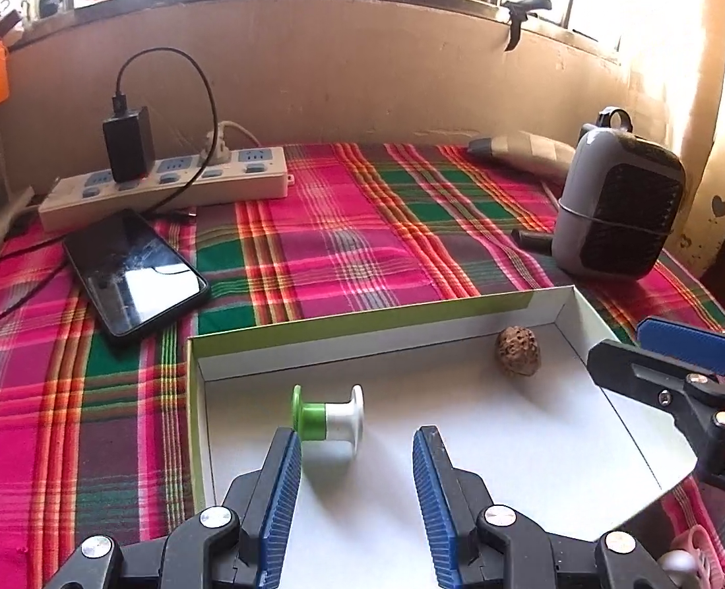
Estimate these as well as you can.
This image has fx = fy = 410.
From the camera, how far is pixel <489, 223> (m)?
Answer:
roughly 0.38 m
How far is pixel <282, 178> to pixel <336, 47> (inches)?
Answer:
roughly 9 in
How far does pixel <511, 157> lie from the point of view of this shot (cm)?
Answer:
roughly 47 cm
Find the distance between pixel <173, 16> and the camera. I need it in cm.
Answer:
roughly 36 cm
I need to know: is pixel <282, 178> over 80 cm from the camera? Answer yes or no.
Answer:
no
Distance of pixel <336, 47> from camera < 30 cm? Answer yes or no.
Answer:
no
